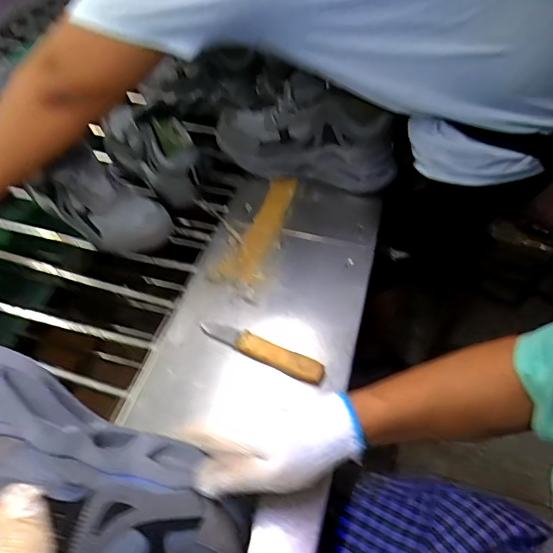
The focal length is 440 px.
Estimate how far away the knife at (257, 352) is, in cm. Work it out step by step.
Opposite edges: (201, 324), (324, 377)
True size across the view ≈ 16.4 cm
Size in the image = √((324 − 201)² + (377 − 324)²) = 134 px
Depth = focal length × true size ÷ size in the image = 440 × 16.4 ÷ 134 = 53.9 cm
